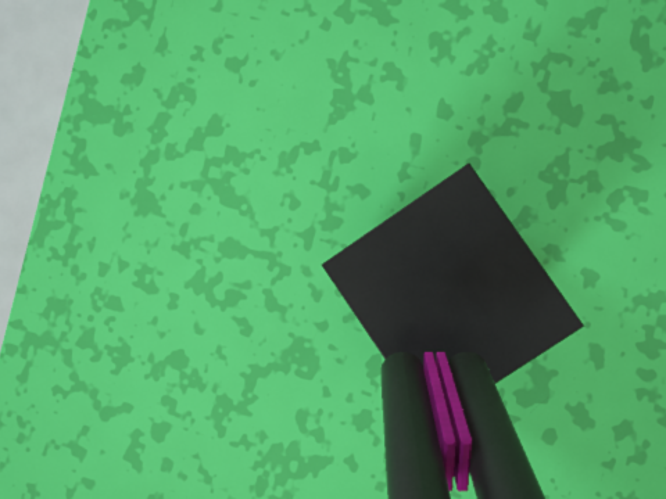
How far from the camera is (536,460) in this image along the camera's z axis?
0.636 ft

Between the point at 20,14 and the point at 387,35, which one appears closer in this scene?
the point at 387,35

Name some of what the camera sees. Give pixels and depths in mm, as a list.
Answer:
- block [453,282]: 130 mm

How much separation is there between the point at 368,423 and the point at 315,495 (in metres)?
0.038

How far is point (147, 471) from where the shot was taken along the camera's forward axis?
0.219 meters

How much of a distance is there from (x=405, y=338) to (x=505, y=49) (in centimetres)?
13.5

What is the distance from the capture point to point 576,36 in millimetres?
192

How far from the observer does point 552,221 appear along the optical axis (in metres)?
0.193

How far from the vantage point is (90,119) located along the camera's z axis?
224mm

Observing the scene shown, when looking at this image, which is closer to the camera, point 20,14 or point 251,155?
point 251,155

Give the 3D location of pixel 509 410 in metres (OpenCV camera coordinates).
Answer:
(0.072, 0.066, 0.195)

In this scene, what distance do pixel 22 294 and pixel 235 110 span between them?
0.126 meters

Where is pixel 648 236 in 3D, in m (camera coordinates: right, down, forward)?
(0.126, -0.005, 0.188)

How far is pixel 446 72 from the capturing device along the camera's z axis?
200mm

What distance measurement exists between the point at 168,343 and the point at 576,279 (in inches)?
6.86

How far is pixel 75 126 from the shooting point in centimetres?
22.5

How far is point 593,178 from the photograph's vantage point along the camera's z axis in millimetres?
191
